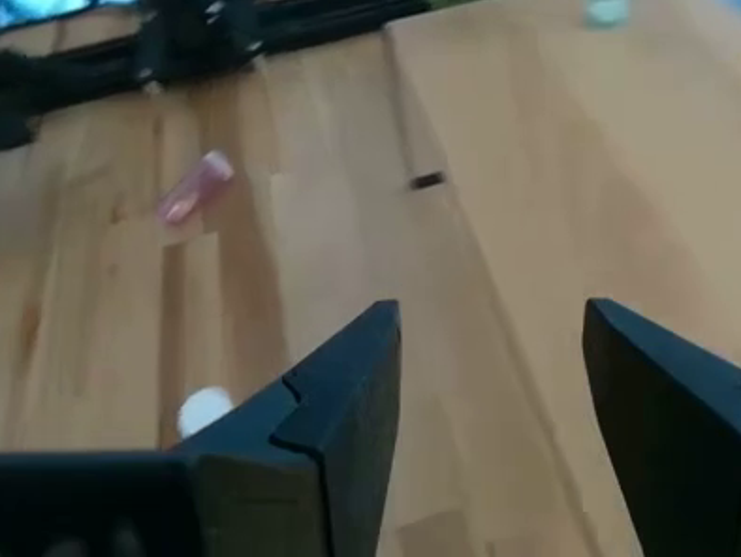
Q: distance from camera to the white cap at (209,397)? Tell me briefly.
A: Around 0.320 m.
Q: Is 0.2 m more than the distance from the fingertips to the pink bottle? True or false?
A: false
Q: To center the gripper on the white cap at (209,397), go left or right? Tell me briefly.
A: The answer is left.
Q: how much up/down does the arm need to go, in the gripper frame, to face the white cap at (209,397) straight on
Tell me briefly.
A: Go 0.145 m down.
